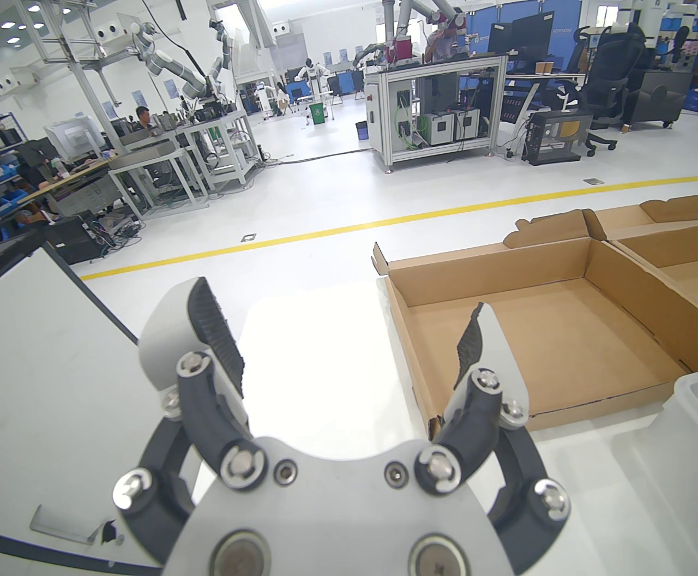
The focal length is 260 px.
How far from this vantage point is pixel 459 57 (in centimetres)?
243.6

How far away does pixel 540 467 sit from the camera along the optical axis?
6.6 centimetres

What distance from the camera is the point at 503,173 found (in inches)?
94.10

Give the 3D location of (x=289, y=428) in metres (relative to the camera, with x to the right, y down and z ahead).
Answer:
(-0.058, 0.157, 0.296)

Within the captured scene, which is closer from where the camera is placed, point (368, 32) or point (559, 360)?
point (559, 360)

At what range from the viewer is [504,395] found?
8.2cm

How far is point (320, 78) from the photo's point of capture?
5419 millimetres

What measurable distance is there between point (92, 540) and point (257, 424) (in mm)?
363

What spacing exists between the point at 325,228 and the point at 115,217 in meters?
3.073

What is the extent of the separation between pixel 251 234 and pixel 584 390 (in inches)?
95.02

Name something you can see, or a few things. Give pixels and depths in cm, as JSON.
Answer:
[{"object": "open cardboard box", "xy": [545, 328], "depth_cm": 33.9}]

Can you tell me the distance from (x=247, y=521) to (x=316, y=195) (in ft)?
9.490

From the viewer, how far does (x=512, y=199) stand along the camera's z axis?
2.008 meters

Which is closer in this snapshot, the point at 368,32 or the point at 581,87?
the point at 581,87

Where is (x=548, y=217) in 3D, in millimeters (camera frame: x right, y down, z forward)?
(389, -139, 470)

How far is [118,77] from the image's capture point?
356.8cm

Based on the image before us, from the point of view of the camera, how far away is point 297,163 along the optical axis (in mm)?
3802
